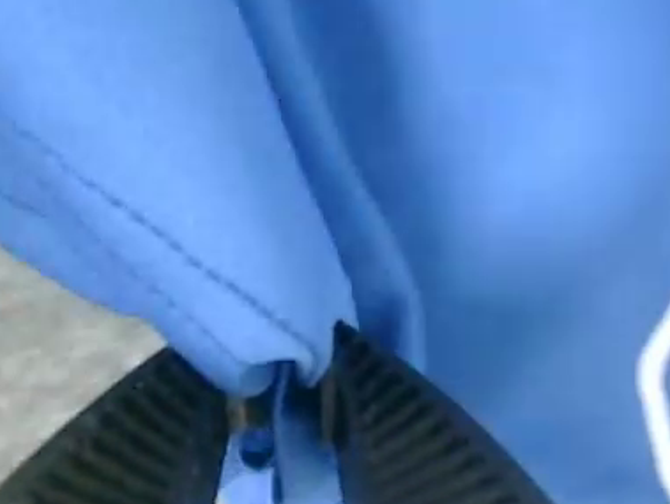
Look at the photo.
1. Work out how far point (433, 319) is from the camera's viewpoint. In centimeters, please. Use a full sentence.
In camera coordinates, point (433, 319) has a depth of 14.9 cm.
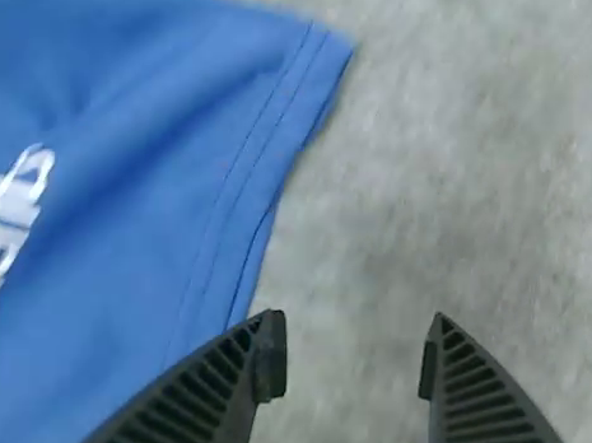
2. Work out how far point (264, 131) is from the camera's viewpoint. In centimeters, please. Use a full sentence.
In camera coordinates, point (264, 131) has a depth of 21.8 cm.
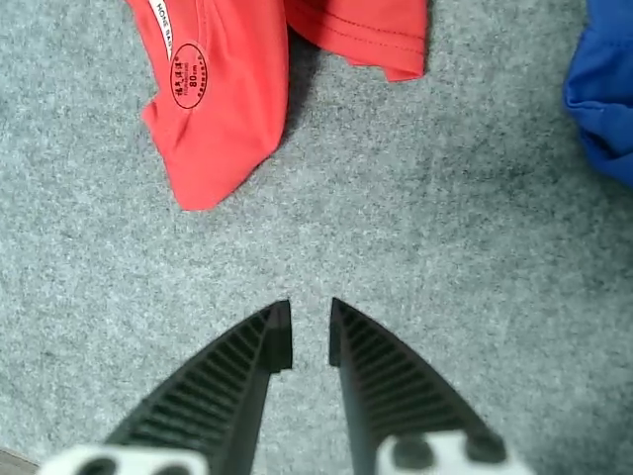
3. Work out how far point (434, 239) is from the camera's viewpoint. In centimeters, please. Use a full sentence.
In camera coordinates, point (434, 239) has a depth of 23.2 cm.
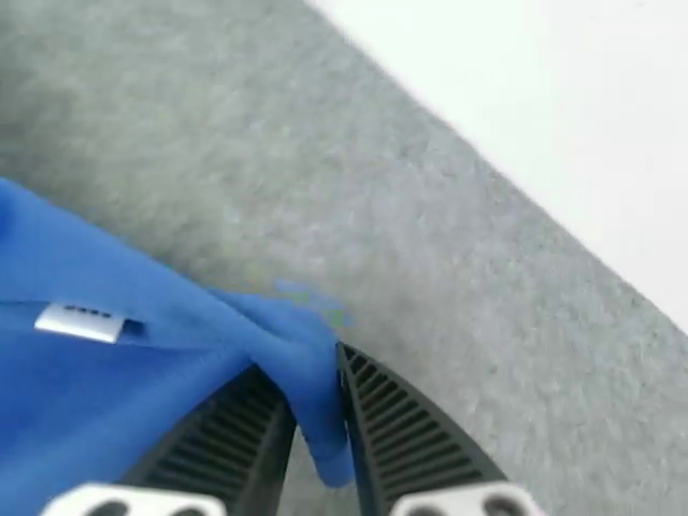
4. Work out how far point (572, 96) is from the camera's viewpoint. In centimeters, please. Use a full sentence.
In camera coordinates, point (572, 96) has a depth of 33.0 cm.
